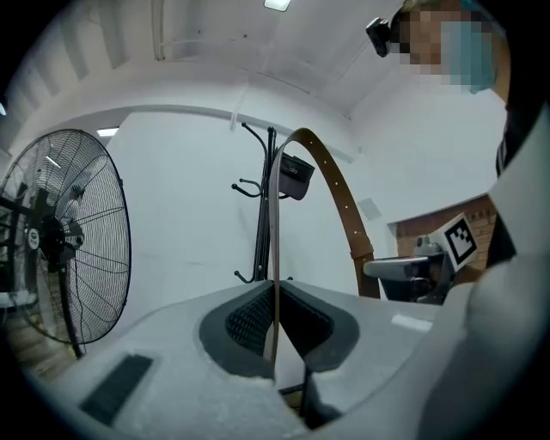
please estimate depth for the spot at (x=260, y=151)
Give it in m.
0.912
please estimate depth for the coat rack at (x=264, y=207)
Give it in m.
0.473
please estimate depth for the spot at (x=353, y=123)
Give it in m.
1.460
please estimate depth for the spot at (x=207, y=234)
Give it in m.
0.651
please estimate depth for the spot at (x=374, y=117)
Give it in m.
1.147
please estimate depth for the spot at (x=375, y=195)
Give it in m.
1.154
